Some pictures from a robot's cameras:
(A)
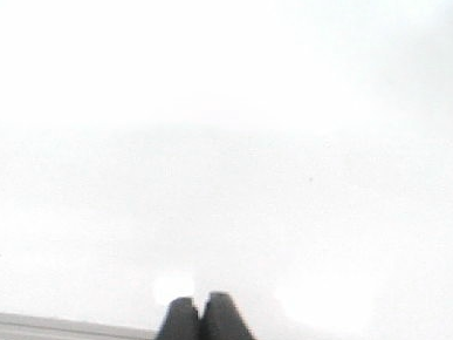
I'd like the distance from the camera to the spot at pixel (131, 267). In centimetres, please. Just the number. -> 21.0
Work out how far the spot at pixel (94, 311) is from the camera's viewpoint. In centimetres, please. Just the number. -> 20.7
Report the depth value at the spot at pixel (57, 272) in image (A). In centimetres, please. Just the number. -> 21.0
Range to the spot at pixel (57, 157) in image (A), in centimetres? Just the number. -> 21.8
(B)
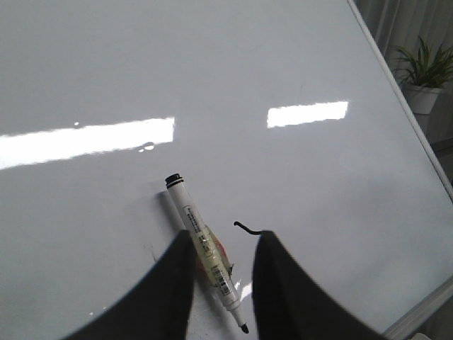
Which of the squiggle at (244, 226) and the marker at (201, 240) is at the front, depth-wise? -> marker
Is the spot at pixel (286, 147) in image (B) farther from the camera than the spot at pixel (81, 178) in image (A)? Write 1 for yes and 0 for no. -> 1
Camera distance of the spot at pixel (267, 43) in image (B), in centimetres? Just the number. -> 46.3
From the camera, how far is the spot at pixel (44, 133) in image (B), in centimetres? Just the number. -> 26.3
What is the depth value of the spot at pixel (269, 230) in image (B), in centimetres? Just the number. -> 34.3
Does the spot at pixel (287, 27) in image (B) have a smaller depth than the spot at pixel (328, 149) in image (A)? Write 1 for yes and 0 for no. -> 0
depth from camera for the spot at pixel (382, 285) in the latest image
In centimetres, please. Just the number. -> 40.1
